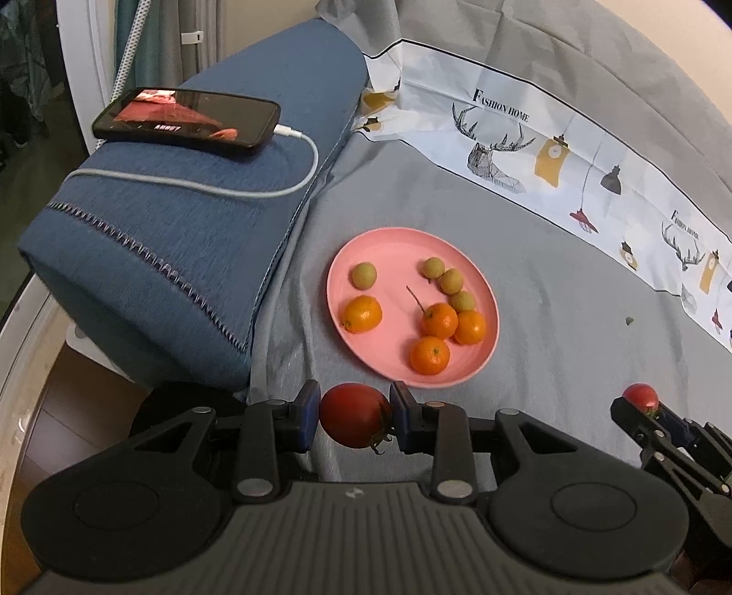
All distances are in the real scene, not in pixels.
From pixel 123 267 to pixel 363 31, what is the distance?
595 mm

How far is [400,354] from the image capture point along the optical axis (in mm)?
342

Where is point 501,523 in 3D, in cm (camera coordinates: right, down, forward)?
(2.6, 3.9, 4.7)

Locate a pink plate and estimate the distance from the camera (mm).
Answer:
(389,247), 403 mm

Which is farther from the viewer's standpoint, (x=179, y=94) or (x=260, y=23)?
(x=260, y=23)

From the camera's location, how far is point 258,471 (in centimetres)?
6.6

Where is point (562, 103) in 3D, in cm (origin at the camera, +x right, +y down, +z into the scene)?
(41.8, -41.2, 50.7)

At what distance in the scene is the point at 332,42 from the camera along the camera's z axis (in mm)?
431

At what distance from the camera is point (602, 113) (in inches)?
19.34

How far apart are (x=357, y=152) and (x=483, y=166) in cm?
24.8

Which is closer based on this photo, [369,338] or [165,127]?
[165,127]

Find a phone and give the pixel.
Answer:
(188, 117)

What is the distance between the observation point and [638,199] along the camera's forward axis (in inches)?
22.35

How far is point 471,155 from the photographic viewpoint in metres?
0.575

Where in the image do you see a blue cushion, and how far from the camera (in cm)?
(192,229), 20.2 cm

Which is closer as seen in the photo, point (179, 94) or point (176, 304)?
point (176, 304)

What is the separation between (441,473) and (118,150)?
0.291m

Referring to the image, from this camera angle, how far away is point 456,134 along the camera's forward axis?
597 mm

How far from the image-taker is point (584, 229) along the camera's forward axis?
21.89 inches

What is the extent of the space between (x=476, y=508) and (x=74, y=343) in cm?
98.6

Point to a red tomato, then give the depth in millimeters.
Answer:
[353,414], 131 millimeters
